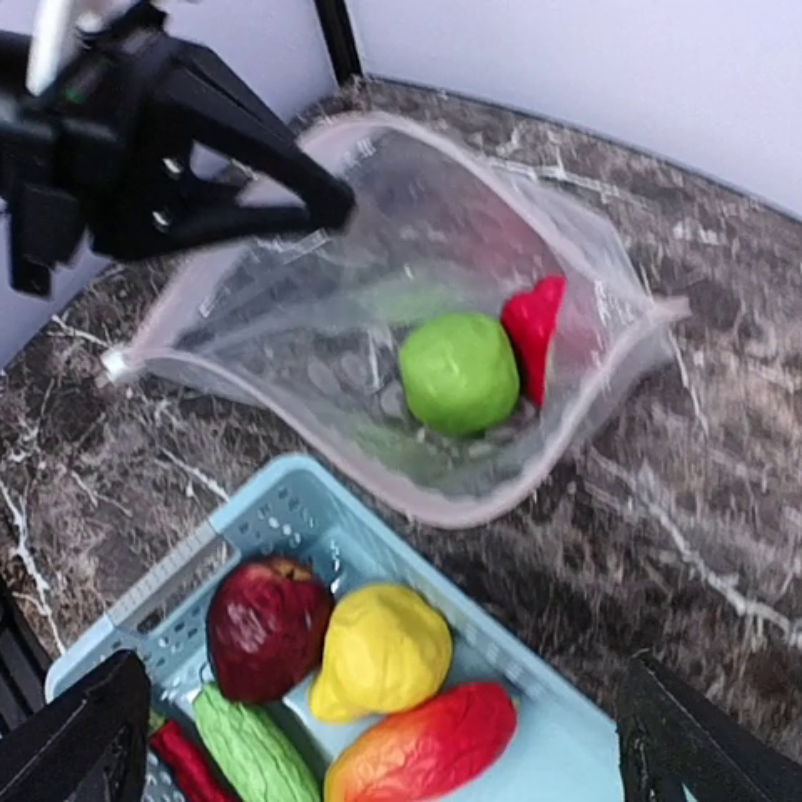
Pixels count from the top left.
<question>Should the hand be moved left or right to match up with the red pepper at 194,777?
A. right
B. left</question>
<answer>B. left</answer>
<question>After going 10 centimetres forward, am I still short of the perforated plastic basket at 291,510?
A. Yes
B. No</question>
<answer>A. Yes</answer>
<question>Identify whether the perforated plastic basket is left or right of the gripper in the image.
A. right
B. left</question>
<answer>B. left</answer>
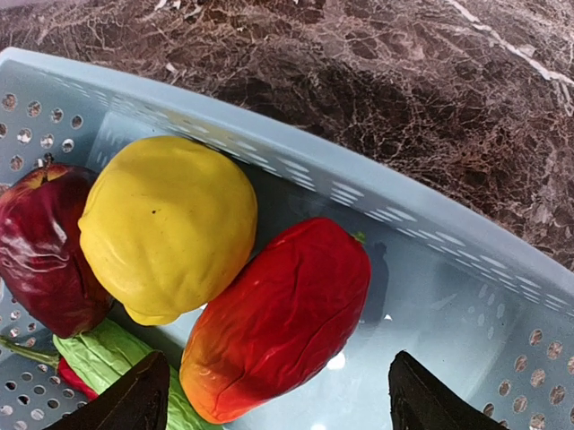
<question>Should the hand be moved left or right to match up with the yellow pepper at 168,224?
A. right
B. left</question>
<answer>B. left</answer>
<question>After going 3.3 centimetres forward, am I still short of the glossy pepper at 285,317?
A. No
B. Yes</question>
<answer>A. No</answer>
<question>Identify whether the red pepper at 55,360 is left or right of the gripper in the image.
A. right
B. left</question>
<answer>B. left</answer>
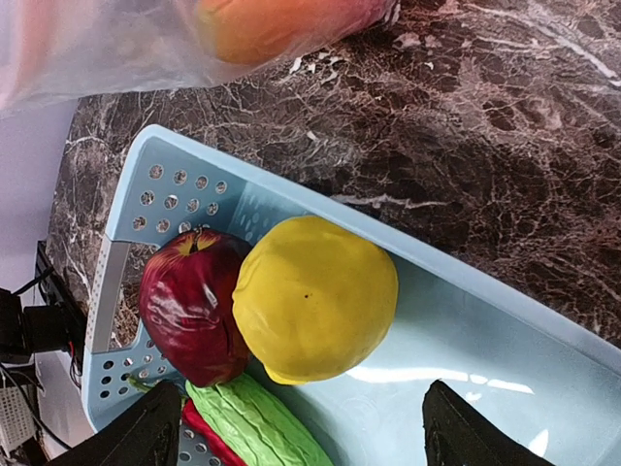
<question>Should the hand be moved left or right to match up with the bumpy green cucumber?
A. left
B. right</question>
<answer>A. left</answer>
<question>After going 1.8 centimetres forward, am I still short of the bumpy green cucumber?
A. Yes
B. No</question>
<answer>A. Yes</answer>
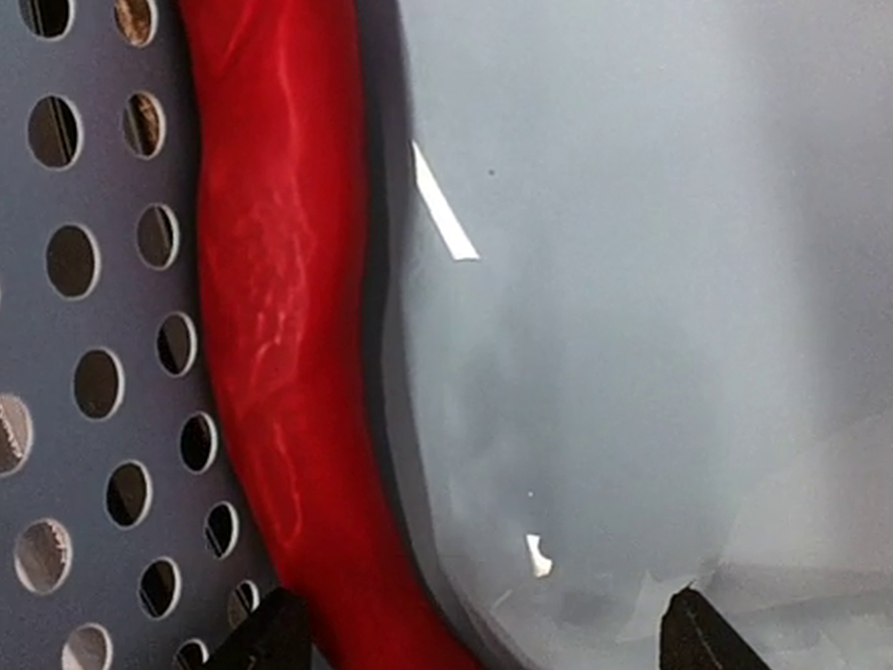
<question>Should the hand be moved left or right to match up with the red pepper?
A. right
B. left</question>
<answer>B. left</answer>
